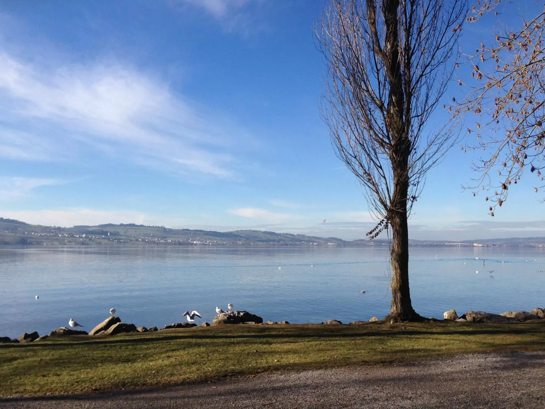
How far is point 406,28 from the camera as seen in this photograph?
497 inches

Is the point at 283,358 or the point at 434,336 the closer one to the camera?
the point at 283,358

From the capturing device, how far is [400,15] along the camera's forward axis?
12609mm

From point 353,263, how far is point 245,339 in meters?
72.2

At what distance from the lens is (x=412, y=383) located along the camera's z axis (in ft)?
20.9

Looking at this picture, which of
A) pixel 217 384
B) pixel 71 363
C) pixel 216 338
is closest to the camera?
pixel 217 384

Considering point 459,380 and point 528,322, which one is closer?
point 459,380

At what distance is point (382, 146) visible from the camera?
12688mm

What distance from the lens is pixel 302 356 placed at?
26.5ft

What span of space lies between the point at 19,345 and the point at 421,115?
39.4 ft

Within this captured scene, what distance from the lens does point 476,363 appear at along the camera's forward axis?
7.54 meters

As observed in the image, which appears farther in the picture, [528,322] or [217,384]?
[528,322]

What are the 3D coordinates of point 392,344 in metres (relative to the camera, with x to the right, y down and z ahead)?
(2.54, 2.96, 9.12)

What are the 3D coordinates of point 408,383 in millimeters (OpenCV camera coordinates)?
(1985, 2624, 6316)

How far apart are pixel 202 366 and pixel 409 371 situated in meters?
3.46

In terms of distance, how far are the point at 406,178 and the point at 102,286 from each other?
3458 cm

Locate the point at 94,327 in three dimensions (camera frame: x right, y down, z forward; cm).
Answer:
(-940, 647, 2273)

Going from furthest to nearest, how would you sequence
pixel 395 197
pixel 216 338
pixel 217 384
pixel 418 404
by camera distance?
pixel 395 197, pixel 216 338, pixel 217 384, pixel 418 404

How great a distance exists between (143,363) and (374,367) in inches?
160

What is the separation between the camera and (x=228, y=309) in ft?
87.9

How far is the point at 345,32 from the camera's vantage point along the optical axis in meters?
13.0

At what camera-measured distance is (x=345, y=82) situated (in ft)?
43.3

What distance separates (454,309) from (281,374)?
76.4ft
